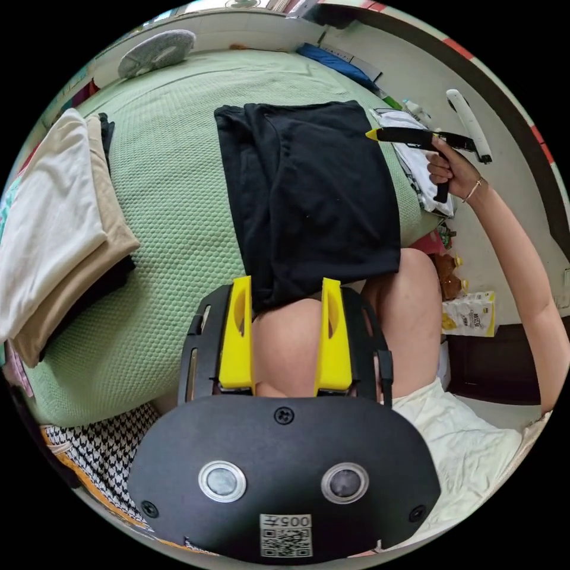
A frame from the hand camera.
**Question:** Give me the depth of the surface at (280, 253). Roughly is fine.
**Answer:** 24 centimeters or so.

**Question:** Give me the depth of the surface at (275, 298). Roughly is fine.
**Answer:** 24 centimeters or so.

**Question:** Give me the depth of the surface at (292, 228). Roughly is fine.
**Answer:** 24 centimeters or so.

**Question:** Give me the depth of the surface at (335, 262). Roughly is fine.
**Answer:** 27 centimeters or so.

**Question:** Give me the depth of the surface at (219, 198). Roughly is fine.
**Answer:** 23 centimeters or so.

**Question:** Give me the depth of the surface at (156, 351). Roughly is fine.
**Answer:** 19 centimeters or so.

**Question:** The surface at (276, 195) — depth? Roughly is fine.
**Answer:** About 23 centimeters.

